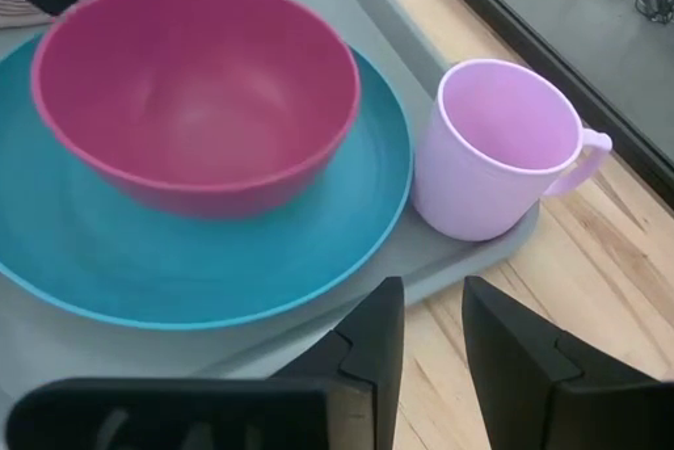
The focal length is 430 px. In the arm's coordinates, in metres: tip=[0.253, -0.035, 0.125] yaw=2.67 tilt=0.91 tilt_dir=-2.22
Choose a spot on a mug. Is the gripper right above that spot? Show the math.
Mug: pixel (502, 143)
Spot straight below the gripper: (350, 386)
Offset right in the picture ≈ 0.090 m
Offset up in the picture ≈ 0.153 m
Picture right, in the arm's axes = (cos(yaw), sin(yaw)) = (cos(2.67), sin(2.67)) = (-0.891, 0.454)
Picture up, in the arm's axes = (-sin(yaw), cos(yaw)) = (-0.454, -0.891)
Move = offset right × picture right + offset up × picture up = 0.090 × (-0.891, 0.454) + 0.153 × (-0.454, -0.891) = (-0.150, -0.095) m
Target = tip + move = (0.253, -0.035) + (-0.150, -0.095) = (0.103, -0.130) m
Distance to move = √((-0.150)² + (-0.095)²) = 0.178 m
Lined up (within 0.02 m)? 0.178 ≥ 0.02, so no
